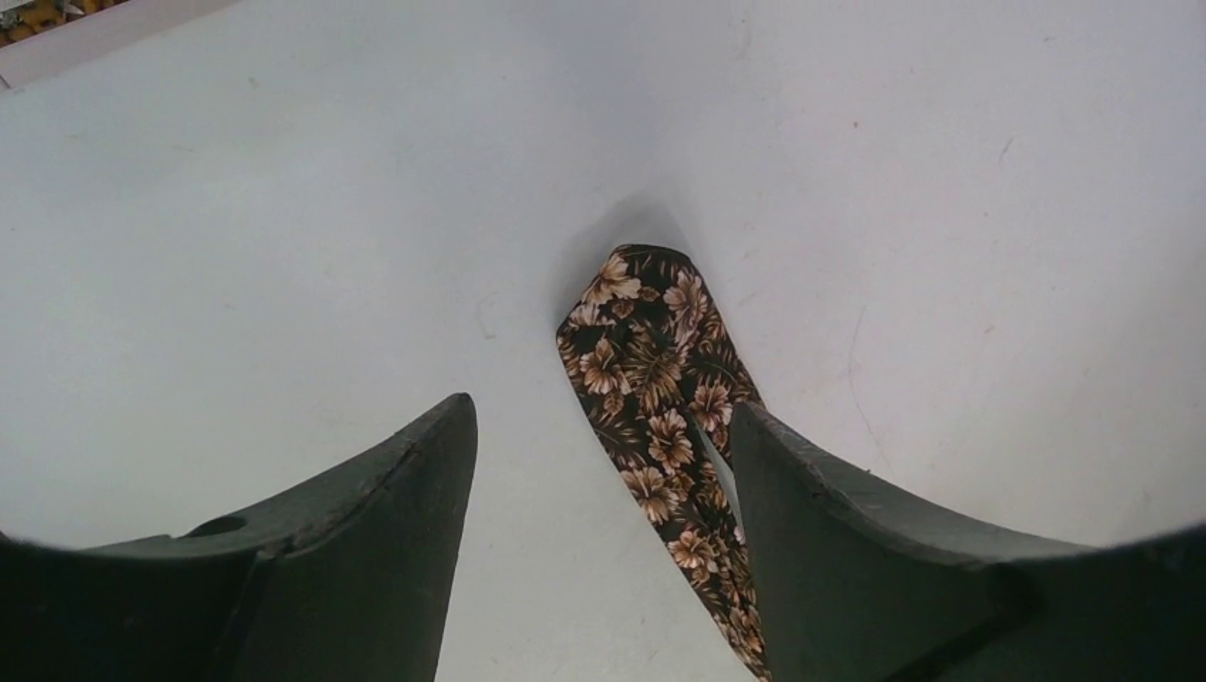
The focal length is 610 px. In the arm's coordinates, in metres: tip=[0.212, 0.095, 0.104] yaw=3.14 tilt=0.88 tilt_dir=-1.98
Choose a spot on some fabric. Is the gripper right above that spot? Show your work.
Fabric: at (654, 370)
Spot straight below the gripper: (493, 367)
Gap right in the image ≈ 0.064 m
Gap up in the image ≈ -0.003 m
Image right, in the arm's axes = (cos(yaw), sin(yaw)) = (cos(3.14), sin(3.14)) = (-1.000, 0.002)
Image up, in the arm's axes = (-sin(yaw), cos(yaw)) = (-0.002, -1.000)
Move = gap right × image right + gap up × image up = 0.064 × (-1.000, 0.002) + (-0.003) × (-0.002, -1.000) = (-0.064, 0.003) m
Goal = tip + move = (0.212, 0.095) + (-0.064, 0.003) = (0.148, 0.098) m
Length of the move = √((-0.064)² + 0.003²) = 0.064 m
Lined up (within 0.02 m)? 0.064 ≥ 0.02, so no
